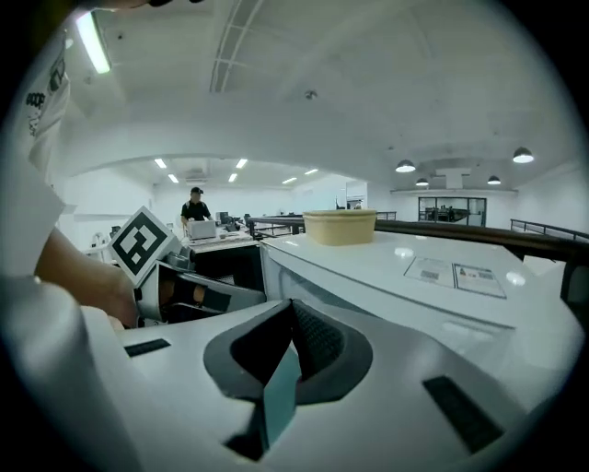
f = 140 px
Question: does the camera sit more than 1.9 m from the point at (370, 124)
[A] Yes
[B] No
Answer: A

Question: Not the pixel distance, the real one: how far is the point at (368, 220) from the point at (370, 124)?
[A] 3.62 m
[B] 1.82 m
Answer: A

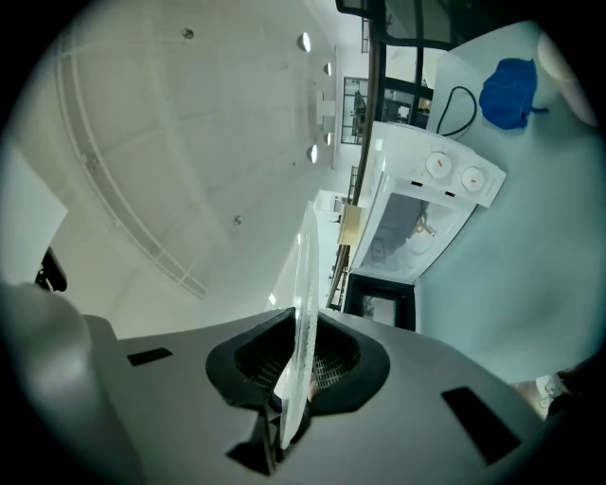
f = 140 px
Question: does the camera sit more than 4 m from the point at (190, 164)
[A] Yes
[B] No
Answer: B

Question: Not the pixel distance, the real one: how far is the point at (190, 164) from the point at (193, 153)?
[A] 0.11 m
[B] 0.18 m
Answer: B

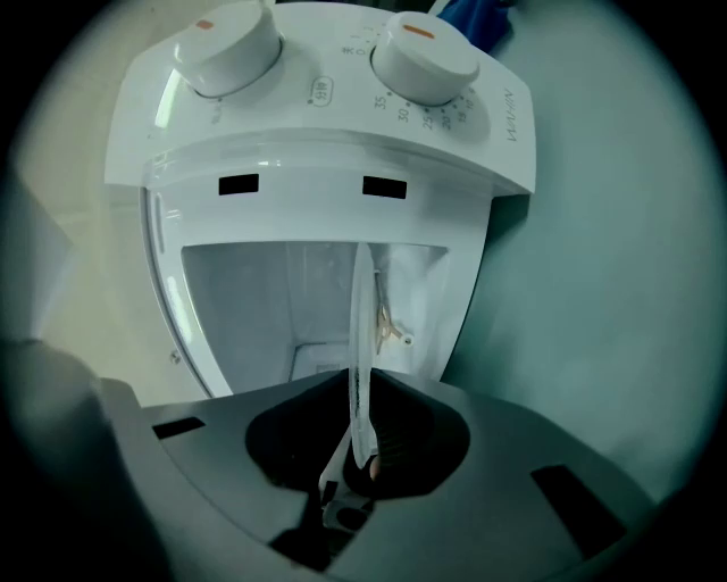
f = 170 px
Question: does the camera sit more than 0.07 m from the point at (503, 364)
[A] No
[B] Yes
Answer: B

Question: Not the pixel distance, the real one: how far is the point at (461, 257) from the point at (243, 222)?
[A] 0.14 m
[B] 0.10 m
Answer: A

